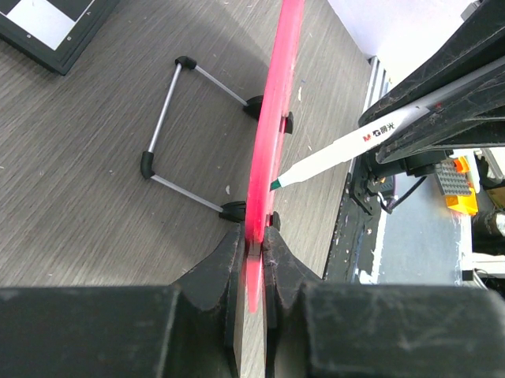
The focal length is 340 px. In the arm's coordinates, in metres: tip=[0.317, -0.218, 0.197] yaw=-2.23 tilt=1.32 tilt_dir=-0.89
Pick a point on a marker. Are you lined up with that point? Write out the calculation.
Marker: pixel (372, 134)
Spot straight below the gripper: (105, 271)
Offset right in the picture ≈ 0.025 m
Offset up in the picture ≈ 0.038 m
Picture right, in the arm's axes = (cos(yaw), sin(yaw)) = (cos(-2.23), sin(-2.23)) = (-0.612, -0.790)
Picture up, in the arm's axes = (-sin(yaw), cos(yaw)) = (0.790, -0.612)
Move = offset right * picture right + offset up * picture up = 0.025 * (-0.612, -0.790) + 0.038 * (0.790, -0.612) = (0.015, -0.043) m
Target = tip + move = (0.317, -0.218) + (0.015, -0.043) = (0.332, -0.261) m
Length of the move = sqrt(0.015^2 + (-0.043)^2) = 0.046 m
Lined up (within 0.02 m)? 0.046 >= 0.02, so no
